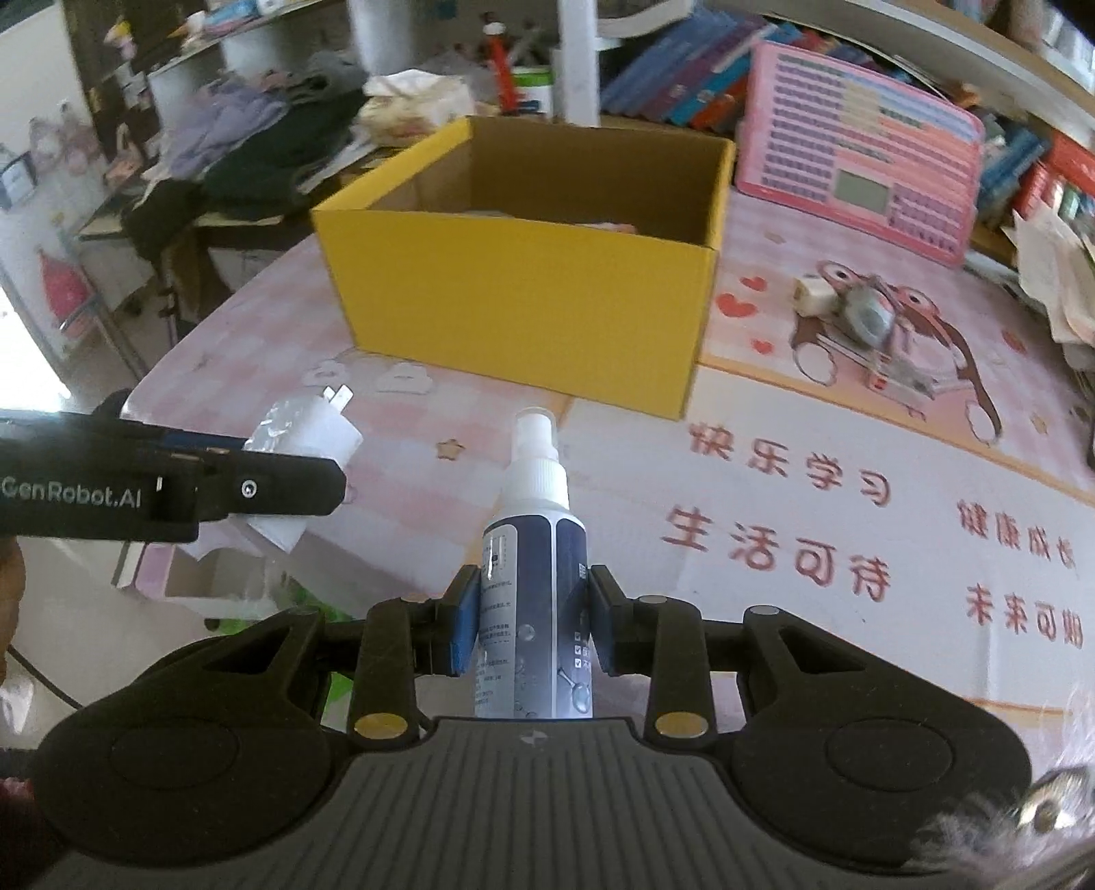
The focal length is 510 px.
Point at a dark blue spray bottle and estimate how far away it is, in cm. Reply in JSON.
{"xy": [534, 610], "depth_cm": 11.7}
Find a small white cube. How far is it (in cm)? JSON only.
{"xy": [815, 293], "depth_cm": 34.8}
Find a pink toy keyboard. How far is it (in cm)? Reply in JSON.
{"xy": [859, 155], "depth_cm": 43.7}
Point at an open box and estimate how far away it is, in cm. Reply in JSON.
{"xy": [534, 295], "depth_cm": 26.8}
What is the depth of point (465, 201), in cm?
43.8
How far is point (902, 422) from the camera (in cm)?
29.3
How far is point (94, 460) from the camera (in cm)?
7.7
